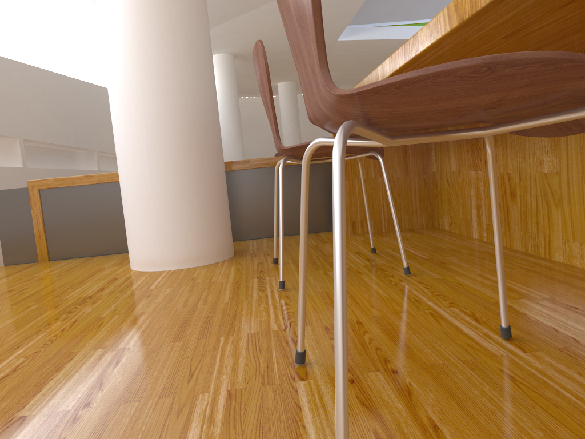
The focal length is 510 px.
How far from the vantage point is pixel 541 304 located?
1.05 meters

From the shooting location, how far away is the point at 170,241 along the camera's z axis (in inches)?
75.5

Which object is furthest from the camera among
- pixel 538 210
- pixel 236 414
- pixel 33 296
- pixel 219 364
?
pixel 33 296

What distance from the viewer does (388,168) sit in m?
2.39

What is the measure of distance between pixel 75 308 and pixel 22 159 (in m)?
3.62

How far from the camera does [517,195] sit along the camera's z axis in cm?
163

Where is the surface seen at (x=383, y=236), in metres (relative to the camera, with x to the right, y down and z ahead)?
(0.40, 0.08, 2.25)

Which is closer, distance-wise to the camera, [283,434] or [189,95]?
[283,434]

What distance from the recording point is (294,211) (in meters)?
2.62

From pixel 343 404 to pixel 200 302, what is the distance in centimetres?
97

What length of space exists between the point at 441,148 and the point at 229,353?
160 centimetres

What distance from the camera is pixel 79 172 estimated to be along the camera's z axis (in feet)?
19.5

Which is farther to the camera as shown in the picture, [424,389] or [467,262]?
[467,262]

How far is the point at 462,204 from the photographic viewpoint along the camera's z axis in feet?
6.80

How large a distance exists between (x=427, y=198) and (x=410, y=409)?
1.85 m

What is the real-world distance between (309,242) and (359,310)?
1160mm

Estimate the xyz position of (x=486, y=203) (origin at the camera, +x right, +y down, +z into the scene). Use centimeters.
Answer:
(71, -6, 185)

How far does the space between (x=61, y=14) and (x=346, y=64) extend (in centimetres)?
598

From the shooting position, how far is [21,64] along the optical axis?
4.68m

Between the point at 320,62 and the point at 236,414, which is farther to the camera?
the point at 236,414

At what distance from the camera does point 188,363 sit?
3.00 feet

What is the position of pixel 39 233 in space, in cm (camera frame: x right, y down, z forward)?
(-126, 7, 253)

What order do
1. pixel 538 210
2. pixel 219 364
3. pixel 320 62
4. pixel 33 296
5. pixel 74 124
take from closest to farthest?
pixel 320 62
pixel 219 364
pixel 538 210
pixel 33 296
pixel 74 124
